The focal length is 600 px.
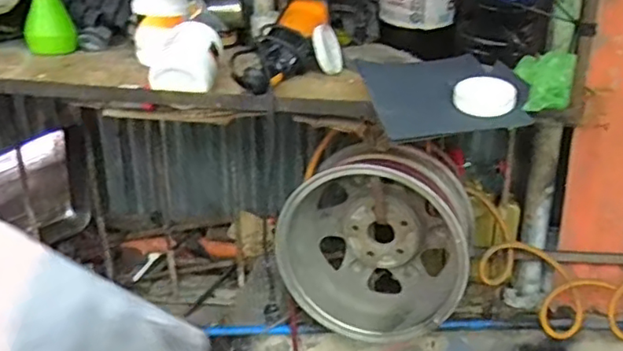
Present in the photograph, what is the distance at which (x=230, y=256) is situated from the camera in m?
1.465

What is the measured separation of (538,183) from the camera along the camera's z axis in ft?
4.304

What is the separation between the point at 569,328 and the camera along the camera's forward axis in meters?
1.309

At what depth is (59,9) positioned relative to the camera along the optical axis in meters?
1.213

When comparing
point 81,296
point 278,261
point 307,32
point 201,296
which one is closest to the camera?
point 81,296

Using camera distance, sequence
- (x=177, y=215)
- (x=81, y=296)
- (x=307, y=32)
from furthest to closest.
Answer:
(x=177, y=215) → (x=307, y=32) → (x=81, y=296)

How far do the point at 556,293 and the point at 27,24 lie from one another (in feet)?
4.077

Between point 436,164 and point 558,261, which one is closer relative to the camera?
point 436,164

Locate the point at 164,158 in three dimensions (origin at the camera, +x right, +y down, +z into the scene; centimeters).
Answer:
(-37.0, -4.4, 157.9)

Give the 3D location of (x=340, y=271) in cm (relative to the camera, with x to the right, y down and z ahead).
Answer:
(7.0, 22.0, 136.8)

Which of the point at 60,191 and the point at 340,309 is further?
the point at 60,191

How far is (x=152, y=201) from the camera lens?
1630mm

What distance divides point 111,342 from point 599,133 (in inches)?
49.07

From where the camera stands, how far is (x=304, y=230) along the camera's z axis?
1.254m

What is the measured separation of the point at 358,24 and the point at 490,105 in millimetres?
426

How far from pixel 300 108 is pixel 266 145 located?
0.532 meters

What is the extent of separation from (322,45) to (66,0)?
53.8 centimetres

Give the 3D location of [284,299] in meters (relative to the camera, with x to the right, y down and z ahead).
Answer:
(-0.057, 0.272, 1.334)

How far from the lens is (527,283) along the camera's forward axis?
1.390 m

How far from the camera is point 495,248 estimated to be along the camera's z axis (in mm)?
1285

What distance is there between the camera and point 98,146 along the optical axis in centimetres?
157.6

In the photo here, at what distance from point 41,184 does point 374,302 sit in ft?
2.780

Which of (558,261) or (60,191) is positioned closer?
(558,261)
